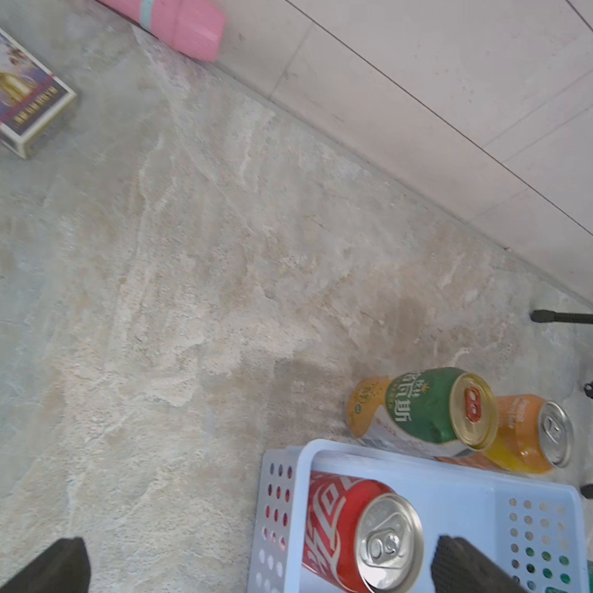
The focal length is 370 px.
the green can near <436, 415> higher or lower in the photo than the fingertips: higher
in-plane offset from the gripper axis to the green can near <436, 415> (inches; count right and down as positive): (+5.0, +3.2)
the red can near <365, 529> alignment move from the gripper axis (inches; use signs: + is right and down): (+2.3, +3.9)
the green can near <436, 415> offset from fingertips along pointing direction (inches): 6.2
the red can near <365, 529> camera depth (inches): 8.4
